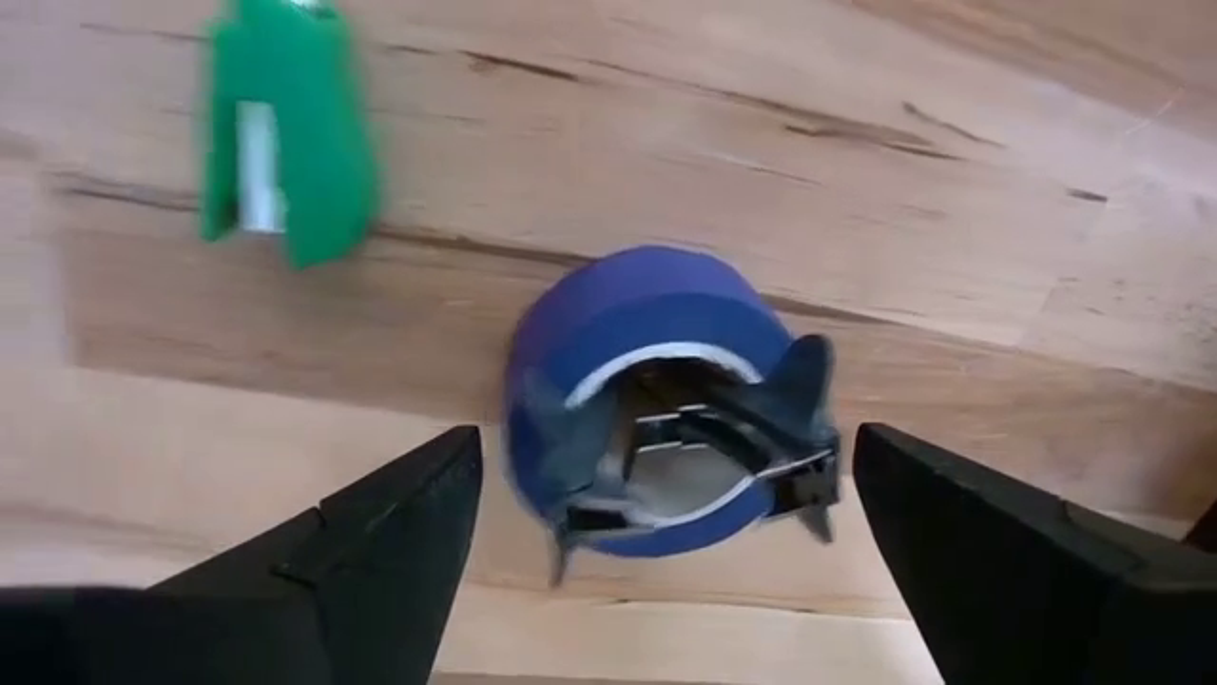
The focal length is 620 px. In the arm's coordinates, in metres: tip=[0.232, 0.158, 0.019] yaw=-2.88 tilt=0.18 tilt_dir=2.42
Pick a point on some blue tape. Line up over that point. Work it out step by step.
Blue tape: at (647, 389)
Going straight down, the gripper lands at: (673, 414)
Offset right in the picture ≈ -0.005 m
Offset up in the picture ≈ 0.001 m
Picture right, in the arm's axes = (cos(yaw), sin(yaw)) = (cos(-2.88), sin(-2.88)) = (-0.966, -0.259)
Picture up, in the arm's axes = (-sin(yaw), cos(yaw)) = (0.259, -0.966)
Move = offset right · picture right + offset up · picture up = -0.005 · (-0.966, -0.259) + 0.001 · (0.259, -0.966) = (0.005, 0.000) m
Goal = tip + move = (0.232, 0.158) + (0.005, 0.000) = (0.237, 0.158) m
Length of the move = √(0.005² + 0.000²) = 0.005 m
Lined up before moving (within 0.02 m)? 0.005 < 0.02, so yes
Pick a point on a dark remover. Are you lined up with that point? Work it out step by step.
Dark remover: at (733, 448)
Going straight down, the gripper lands at: (673, 414)
Offset right in the picture ≈ 0.011 m
Offset up in the picture ≈ -0.006 m
Picture right, in the arm's axes = (cos(yaw), sin(yaw)) = (cos(-2.88), sin(-2.88)) = (-0.966, -0.259)
Picture up, in the arm's axes = (-sin(yaw), cos(yaw)) = (0.259, -0.966)
Move = offset right · picture right + offset up · picture up = 0.011 · (-0.966, -0.259) + (-0.006) · (0.259, -0.966) = (-0.012, 0.003) m
Goal = tip + move = (0.232, 0.158) + (-0.012, 0.003) = (0.220, 0.161) m
Length of the move = √((-0.012)² + 0.003²) = 0.012 m
Lined up (within 0.02 m)? 0.012 < 0.02, so yes
